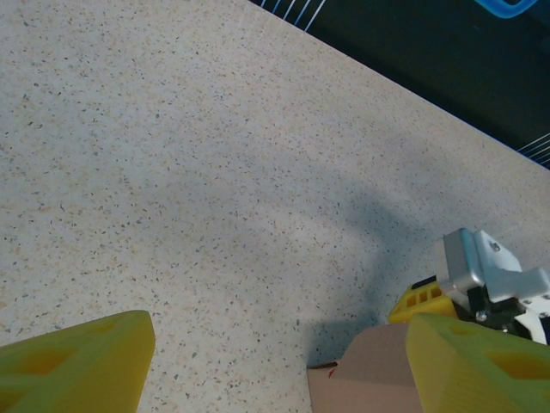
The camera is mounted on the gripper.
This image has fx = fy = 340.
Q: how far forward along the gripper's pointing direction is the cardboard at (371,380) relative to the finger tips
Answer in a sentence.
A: Along where the gripper points, the separation between its tips and the cardboard at (371,380) is 6.4 centimetres.
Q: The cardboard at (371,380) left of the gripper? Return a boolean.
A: False
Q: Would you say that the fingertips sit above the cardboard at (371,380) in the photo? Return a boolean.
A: True.
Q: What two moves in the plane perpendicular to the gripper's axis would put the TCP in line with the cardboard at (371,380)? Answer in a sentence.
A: To center the cardboard at (371,380) on the tool axis, the gripper moves 5.6 centimetres to the right and 11.2 centimetres down.
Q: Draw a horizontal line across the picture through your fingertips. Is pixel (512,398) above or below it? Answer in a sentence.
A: Pixel (512,398) appears below the fingertips in the picture.
